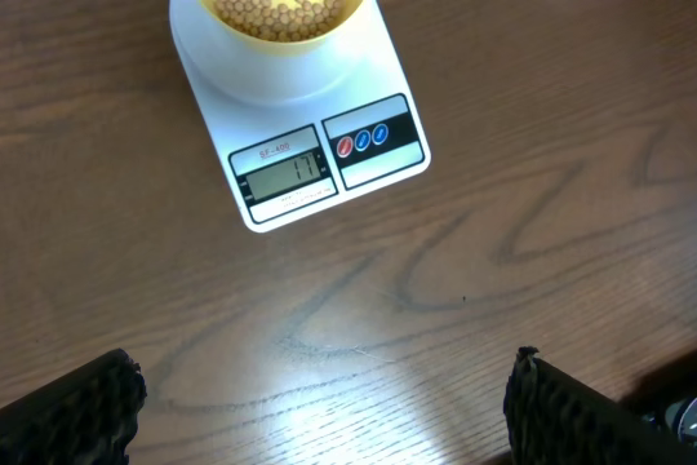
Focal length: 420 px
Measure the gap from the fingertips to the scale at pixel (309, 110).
roughly 24.6 cm
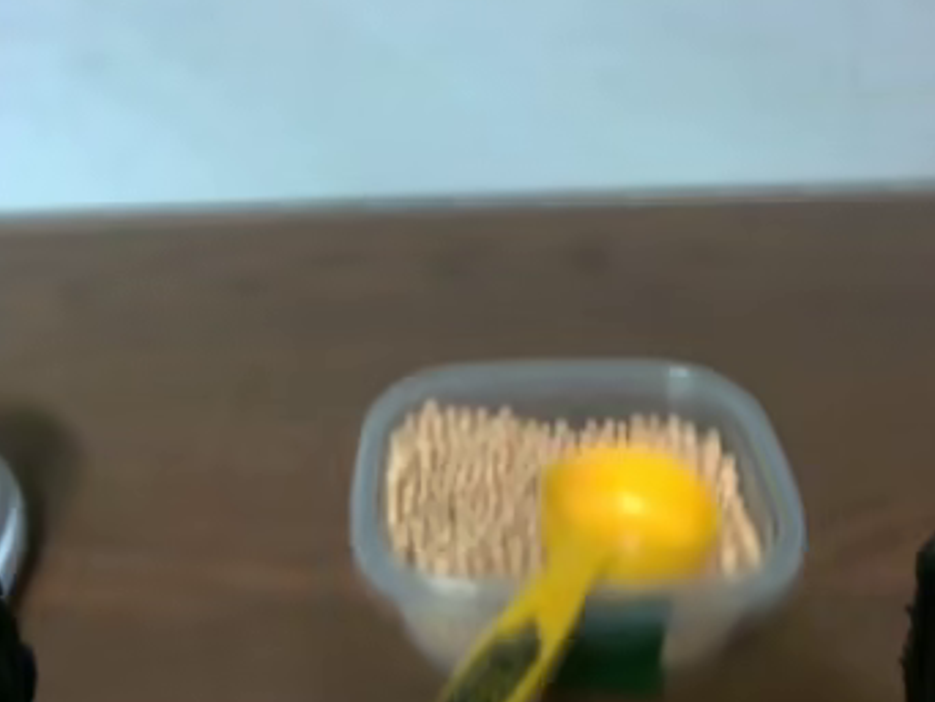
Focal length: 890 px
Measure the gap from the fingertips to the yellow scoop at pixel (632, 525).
roughly 23.3 cm
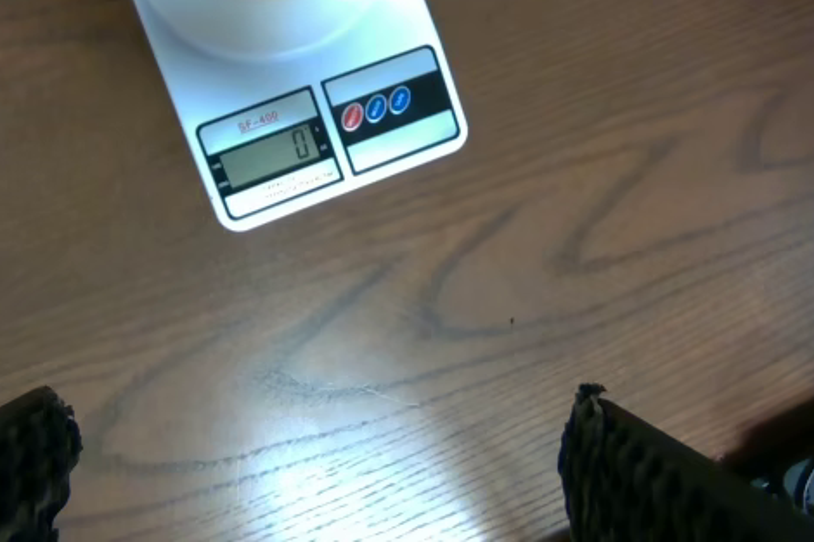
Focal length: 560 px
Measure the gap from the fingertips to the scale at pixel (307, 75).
roughly 24.4 cm
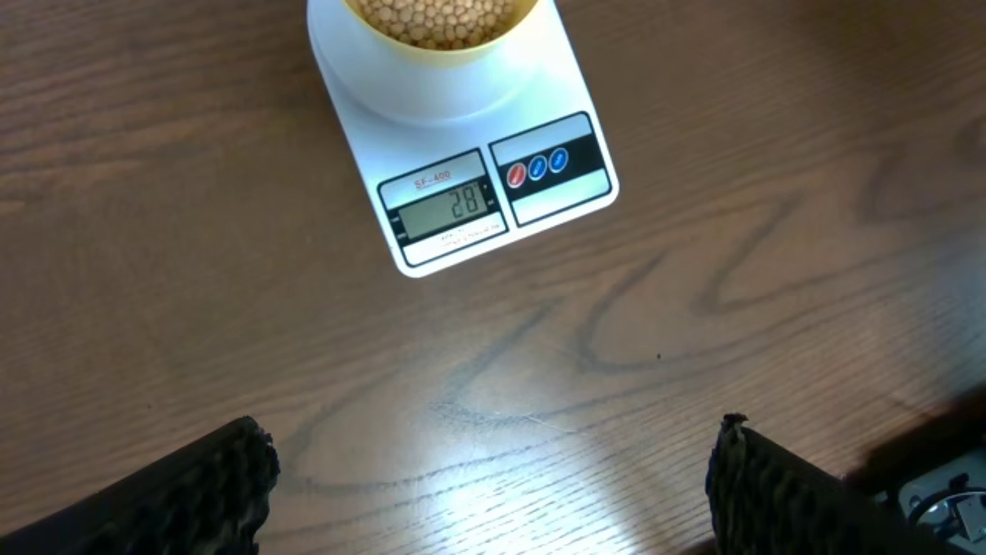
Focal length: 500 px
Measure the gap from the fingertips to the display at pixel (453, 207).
roughly 23.1 cm
